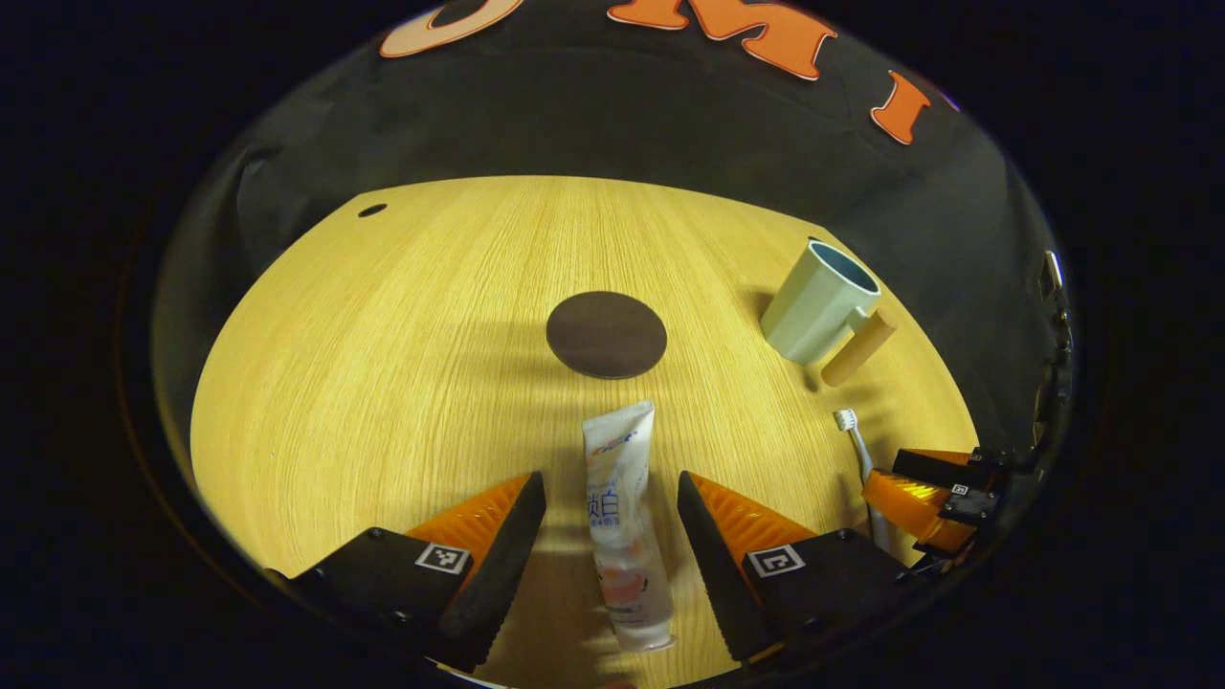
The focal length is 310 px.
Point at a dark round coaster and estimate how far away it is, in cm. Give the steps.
Pixel: (606, 333)
Endpoints: (545, 335), (666, 335)
Span in the image = 666 − 545 = 121 px
Real span ≈ 8.6 cm
Distance = focal length × real span ÷ span in the image = 310 × 8.6 ÷ 121 = 22.0 cm
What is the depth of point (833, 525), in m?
0.14
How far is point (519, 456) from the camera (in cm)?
14.9
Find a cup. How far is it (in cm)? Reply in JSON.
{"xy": [813, 300], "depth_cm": 18.9}
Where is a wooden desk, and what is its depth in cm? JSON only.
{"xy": [401, 325], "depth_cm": 18.9}
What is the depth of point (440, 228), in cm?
28.4
